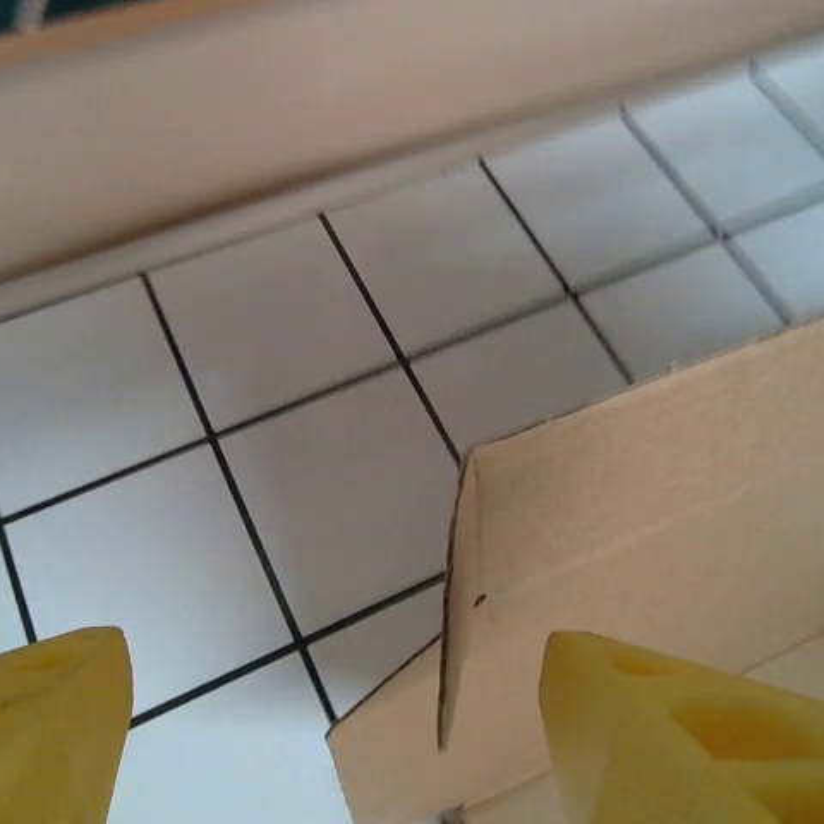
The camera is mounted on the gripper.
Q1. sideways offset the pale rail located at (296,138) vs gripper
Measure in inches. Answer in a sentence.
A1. Relative to the jaws, the side-to-side position of the pale rail located at (296,138) is 0.8 in left.

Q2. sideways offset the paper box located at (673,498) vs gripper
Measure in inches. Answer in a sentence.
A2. Relative to the jaws, the side-to-side position of the paper box located at (673,498) is 2.7 in right.

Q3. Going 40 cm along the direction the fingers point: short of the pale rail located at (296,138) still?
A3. no

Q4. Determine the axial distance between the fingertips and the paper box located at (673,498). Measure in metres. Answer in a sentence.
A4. Only counting the approach direction, the paper box located at (673,498) is forward of the fingertip plane by 0.045 m.

